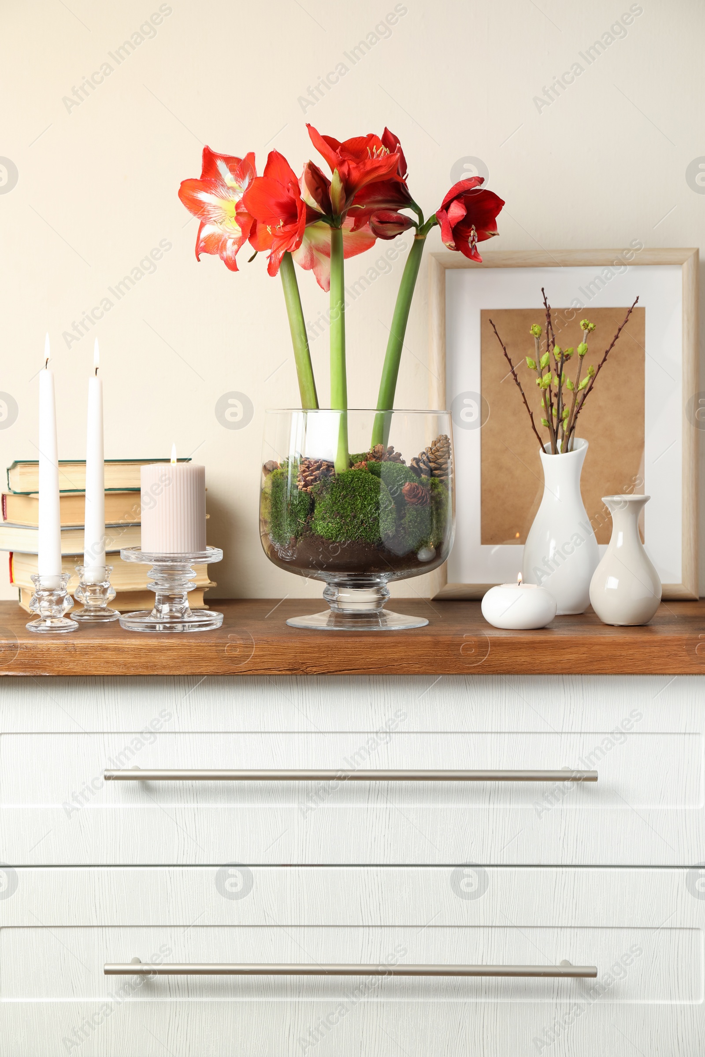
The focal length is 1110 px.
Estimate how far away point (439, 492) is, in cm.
115.7
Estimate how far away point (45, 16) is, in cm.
140.2
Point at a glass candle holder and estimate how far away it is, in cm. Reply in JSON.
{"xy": [171, 592], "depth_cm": 115.9}
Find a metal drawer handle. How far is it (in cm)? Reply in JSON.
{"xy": [348, 776], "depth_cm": 107.4}
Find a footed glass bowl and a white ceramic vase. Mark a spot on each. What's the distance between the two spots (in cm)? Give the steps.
Footed glass bowl: at (357, 505), depth ≈ 111.1 cm
White ceramic vase: at (561, 535), depth ≈ 124.8 cm
Difference across the image ≈ 23.3 cm
Depth difference = 124.8 - 111.1 = 13.7 cm
Distance = sqrt(difference across the image^2 + depth difference^2) = sqrt(23.3^2 + 13.7^2) = 27.0 cm
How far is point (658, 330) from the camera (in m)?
1.367
